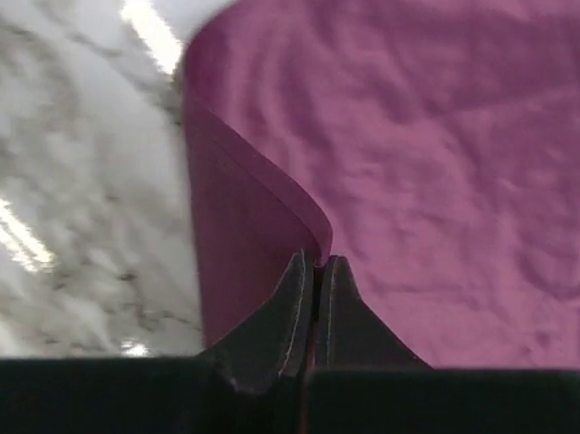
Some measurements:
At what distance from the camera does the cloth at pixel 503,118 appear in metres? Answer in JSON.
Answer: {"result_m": 0.281}
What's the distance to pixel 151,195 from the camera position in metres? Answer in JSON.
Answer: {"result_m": 0.239}
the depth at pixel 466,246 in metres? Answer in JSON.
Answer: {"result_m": 0.288}
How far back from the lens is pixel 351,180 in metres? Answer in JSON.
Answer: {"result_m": 0.263}
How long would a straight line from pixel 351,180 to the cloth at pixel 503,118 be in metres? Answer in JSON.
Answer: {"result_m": 0.097}
